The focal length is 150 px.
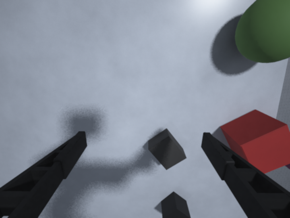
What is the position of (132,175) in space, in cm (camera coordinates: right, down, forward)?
(-2.1, 11.5, 25.8)

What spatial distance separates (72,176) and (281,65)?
0.360 metres

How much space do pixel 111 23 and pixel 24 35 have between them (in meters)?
0.113

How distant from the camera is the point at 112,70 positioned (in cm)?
20.2

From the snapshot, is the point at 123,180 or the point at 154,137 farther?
the point at 123,180

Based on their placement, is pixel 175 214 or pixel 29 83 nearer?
pixel 29 83

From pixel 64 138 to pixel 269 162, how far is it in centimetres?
28.7

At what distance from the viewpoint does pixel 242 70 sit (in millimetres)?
198

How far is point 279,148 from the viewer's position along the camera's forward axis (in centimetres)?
17.3

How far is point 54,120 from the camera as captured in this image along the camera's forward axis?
0.228m

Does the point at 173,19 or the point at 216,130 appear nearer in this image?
the point at 173,19

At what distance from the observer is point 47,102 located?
0.717ft

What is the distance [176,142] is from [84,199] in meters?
0.208

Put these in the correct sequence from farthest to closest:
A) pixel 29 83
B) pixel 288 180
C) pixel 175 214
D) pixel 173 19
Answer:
pixel 288 180
pixel 175 214
pixel 29 83
pixel 173 19

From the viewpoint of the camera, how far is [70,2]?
0.582 ft

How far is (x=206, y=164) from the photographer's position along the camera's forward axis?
0.812ft

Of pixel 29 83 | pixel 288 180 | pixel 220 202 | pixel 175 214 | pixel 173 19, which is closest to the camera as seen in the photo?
pixel 173 19

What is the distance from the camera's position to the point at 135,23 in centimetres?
18.3

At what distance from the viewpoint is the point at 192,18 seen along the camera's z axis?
0.180 meters

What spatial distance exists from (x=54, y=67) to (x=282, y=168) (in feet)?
5.671

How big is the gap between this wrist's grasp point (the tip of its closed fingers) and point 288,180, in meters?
1.781

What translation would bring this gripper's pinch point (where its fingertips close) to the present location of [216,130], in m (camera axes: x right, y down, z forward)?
(0.110, 0.004, 0.090)

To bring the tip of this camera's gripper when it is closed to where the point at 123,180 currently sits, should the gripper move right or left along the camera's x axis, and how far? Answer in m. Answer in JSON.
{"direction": "left", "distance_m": 0.037}

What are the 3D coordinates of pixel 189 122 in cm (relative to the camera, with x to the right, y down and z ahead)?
(6.7, 2.1, 22.4)

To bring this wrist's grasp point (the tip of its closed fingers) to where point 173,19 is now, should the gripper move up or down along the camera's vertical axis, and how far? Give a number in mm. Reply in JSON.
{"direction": "up", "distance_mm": 137}

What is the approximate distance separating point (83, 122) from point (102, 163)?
0.078 m

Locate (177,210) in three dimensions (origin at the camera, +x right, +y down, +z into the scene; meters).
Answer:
(0.052, 0.161, 0.237)
